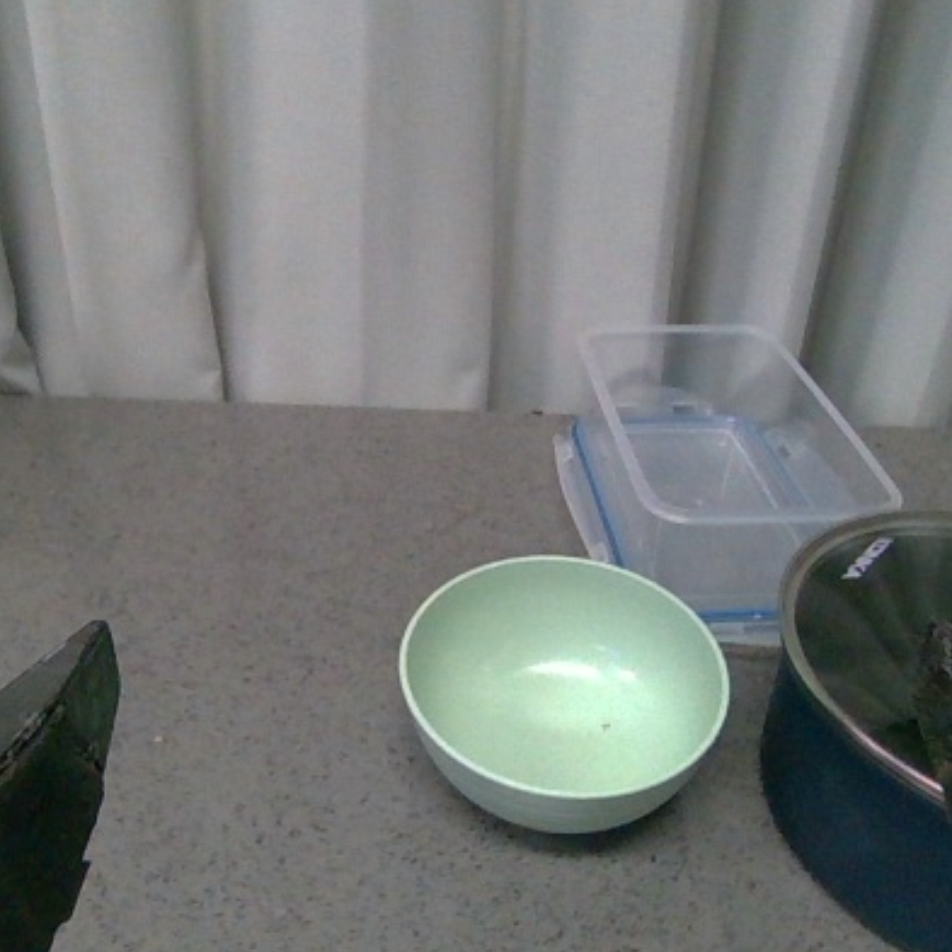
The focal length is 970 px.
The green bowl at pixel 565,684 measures 127 millimetres across.
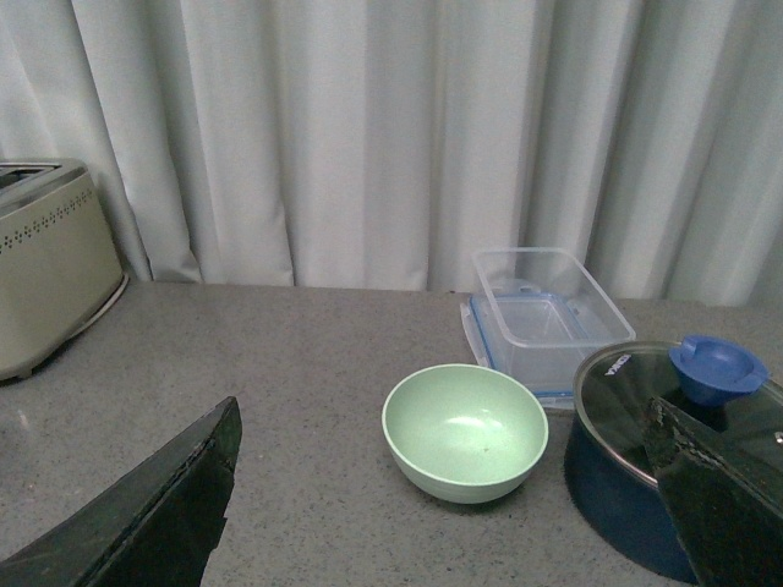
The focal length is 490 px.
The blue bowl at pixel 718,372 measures 52 millimetres across.
